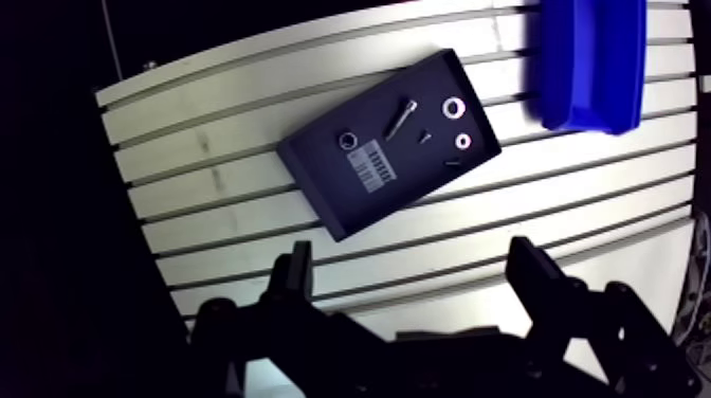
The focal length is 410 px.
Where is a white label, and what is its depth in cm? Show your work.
Location: (368, 162)
Edges: (360, 147), (383, 186)
Apparent size = sqrt((383 - 360)**2 + (186 - 147)**2) = 45 px
Actual size ~ 4.9 cm
Distance = focal length * actual size / apparent size = 410 * 4.9 / 45 = 44.6 cm
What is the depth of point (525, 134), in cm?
43.4
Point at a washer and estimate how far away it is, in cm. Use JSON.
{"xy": [455, 101], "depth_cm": 41.3}
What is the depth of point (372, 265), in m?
0.492
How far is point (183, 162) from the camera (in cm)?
44.7
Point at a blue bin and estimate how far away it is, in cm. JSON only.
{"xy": [594, 39], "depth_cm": 39.1}
